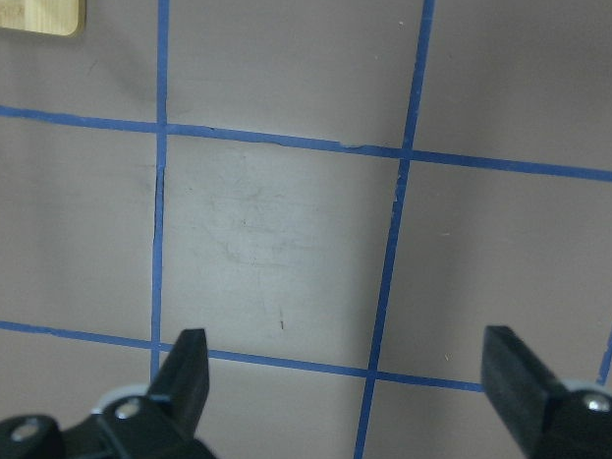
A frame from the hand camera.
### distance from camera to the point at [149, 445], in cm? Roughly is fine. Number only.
8

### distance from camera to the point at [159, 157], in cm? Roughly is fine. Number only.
46

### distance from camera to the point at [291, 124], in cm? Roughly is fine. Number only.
44

